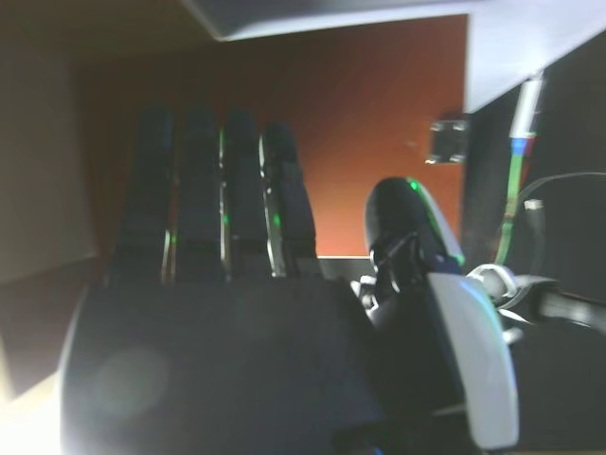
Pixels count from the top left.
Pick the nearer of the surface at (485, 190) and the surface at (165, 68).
The surface at (165, 68).

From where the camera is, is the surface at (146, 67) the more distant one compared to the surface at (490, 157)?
No.

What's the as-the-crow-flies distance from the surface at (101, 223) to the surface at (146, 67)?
20 cm.

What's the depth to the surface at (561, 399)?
89 cm.

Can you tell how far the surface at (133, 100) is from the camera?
35 cm.

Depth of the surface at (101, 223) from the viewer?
38 cm.

